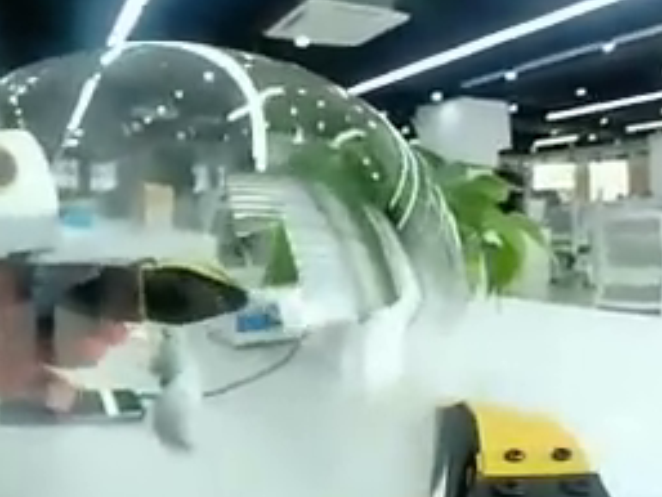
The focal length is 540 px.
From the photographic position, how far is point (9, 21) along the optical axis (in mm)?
3729

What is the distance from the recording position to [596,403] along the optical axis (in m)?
0.596

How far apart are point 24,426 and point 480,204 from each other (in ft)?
1.995

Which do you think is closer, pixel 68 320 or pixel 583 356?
pixel 68 320

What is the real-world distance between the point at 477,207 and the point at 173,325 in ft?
1.911

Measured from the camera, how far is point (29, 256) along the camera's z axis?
8.1 centimetres

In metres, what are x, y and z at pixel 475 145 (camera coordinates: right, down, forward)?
(1.700, -1.097, 6.092)

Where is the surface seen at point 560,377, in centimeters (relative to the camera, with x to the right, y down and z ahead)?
(33.2, 18.8, 71.3)

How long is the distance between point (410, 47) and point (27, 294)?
5081 mm

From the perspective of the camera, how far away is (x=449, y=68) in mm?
5141

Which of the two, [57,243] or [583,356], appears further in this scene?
[583,356]

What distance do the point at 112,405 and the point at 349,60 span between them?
5.287 m

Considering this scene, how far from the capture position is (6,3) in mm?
3443

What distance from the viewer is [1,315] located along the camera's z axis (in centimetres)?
7.9

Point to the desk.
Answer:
[658,413]

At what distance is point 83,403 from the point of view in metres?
0.081

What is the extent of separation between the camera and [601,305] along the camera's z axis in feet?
9.205

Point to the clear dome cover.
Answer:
(155, 361)
